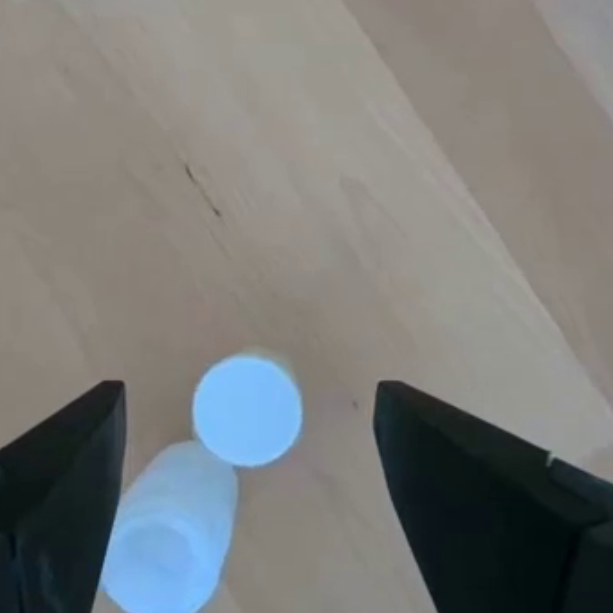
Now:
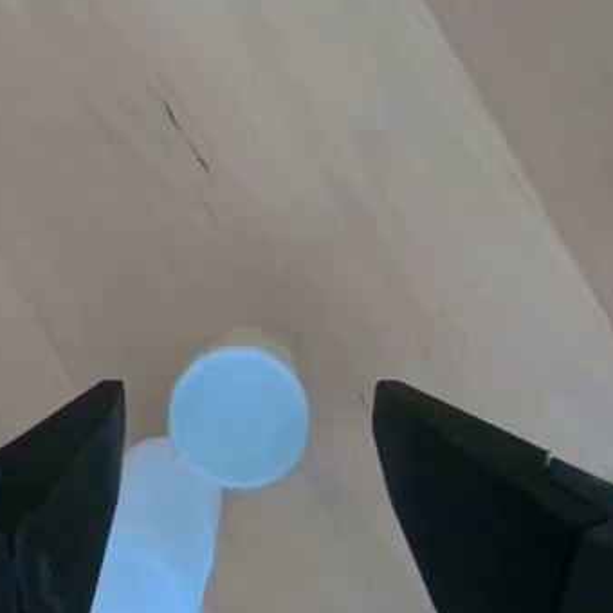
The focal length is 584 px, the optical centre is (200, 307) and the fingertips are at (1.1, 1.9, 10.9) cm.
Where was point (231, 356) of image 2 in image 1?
[238, 362]
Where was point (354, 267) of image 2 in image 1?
[342, 291]
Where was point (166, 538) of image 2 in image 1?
[188, 514]
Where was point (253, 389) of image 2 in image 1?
[257, 388]
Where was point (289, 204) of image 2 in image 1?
[288, 243]
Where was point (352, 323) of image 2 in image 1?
[341, 337]
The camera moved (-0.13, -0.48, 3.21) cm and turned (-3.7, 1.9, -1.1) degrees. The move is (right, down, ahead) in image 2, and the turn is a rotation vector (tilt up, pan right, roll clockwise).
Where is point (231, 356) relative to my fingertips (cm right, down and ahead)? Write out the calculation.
Match in image 1: (238, 362)
Lens distortion: small
Corrected for the turn = (238, 362) rotated by (3.7, -1.9, 1.1) degrees = (218, 325)
Shift in y = 325 - 356 = -31 px
Pixels from centre = 325 - 307 = 18 px
Depth = (focal length * move down - pixels from centre * move ahead) / shift = (584 * (-0.48) - 18 * 3.21) / (-31) = (-280.32 - 57.78) / (-31) = -338.1 / (-31) = 10.9 cm
Right of the camera = (x - centre x) * depth / focal length = (231 - 200) * 10.9 / 584 = 0.6 cm
Down from the camera = (y - centre y) * depth / focal length = (356 - 307) * 10.9 / 584 = 0.9 cm
Offset = (right, down, depth) - fingertips = (0.6, 0.9, 10.9) - (1.1, 1.9, 10.9) = (-0.5, -1.0, 0.0) cm
Between the fingers? yes
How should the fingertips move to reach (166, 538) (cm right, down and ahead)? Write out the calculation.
Match in image 1: (188, 514)
Lens distortion: small
Corrected for the turn = (188, 514) rotated by (3.7, -1.9, 1.1) degrees = (166, 472)
Shift in y = 472 - 538 = -66 px
Pixels from centre = 472 - 307 = 165 px
Depth = (focal length * move down - pixels from centre * move ahead) / shift = (584 * (-0.48) - 165 * 3.21) / (-66) = (-280.32 - 529.65) / (-66) = -809.97 / (-66) = 12.3 cm
Right of the camera = (x - centre x) * depth / focal length = (166 - 200) * 12.3 / 584 = -0.7 cm
Down from the camera = (y - centre y) * depth / focal length = (538 - 307) * 12.3 / 584 = 4.9 cm
Offset = (right, down, depth) - fingertips = (-0.7, 4.9, 12.3) - (1.1, 1.9, 10.9) = (-1.8, 3.0, 1.4) cm
Between the fingers? no
